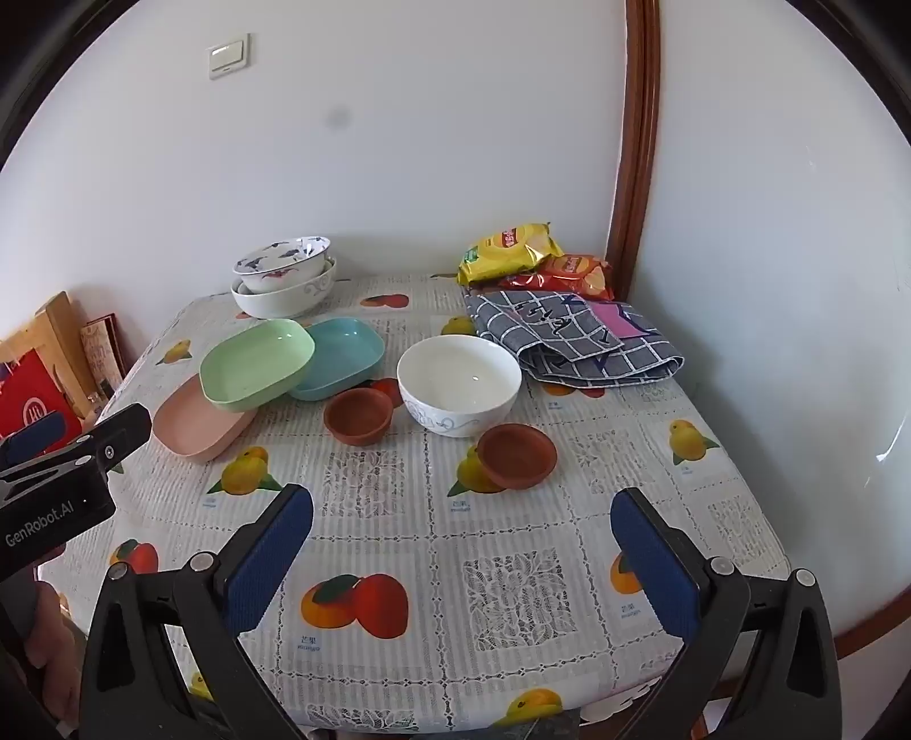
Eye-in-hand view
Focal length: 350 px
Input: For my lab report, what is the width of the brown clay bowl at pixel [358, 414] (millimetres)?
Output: around 69 millimetres
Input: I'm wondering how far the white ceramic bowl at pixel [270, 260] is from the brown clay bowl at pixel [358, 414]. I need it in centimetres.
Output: around 43.0 centimetres
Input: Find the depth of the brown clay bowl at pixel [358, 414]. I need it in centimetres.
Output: around 35.3 centimetres
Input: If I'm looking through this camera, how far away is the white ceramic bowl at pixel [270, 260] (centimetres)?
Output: around 56.6 centimetres
